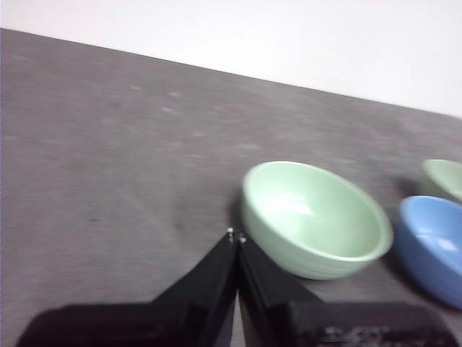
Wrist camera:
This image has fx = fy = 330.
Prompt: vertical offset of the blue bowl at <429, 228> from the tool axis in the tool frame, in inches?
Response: 5.0 down

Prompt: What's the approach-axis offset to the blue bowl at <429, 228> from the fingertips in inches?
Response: 9.1

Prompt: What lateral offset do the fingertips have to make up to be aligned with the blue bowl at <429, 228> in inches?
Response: 9.1 to the right

